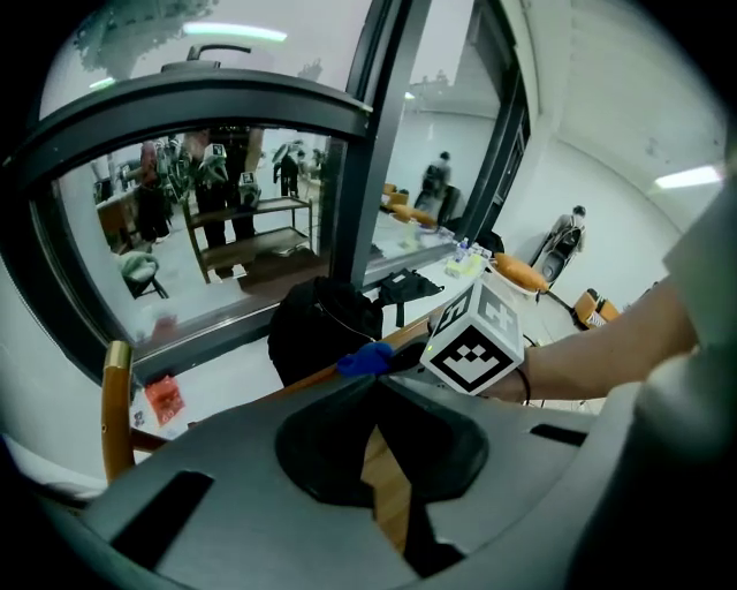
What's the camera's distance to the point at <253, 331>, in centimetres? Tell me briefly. 51.2 cm.
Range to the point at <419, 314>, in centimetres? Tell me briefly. I'd say 83.8 cm.
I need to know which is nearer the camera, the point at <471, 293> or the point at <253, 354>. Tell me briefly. The point at <471, 293> is closer to the camera.
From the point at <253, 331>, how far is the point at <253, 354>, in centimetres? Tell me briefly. About 7.7 cm, straight-line.
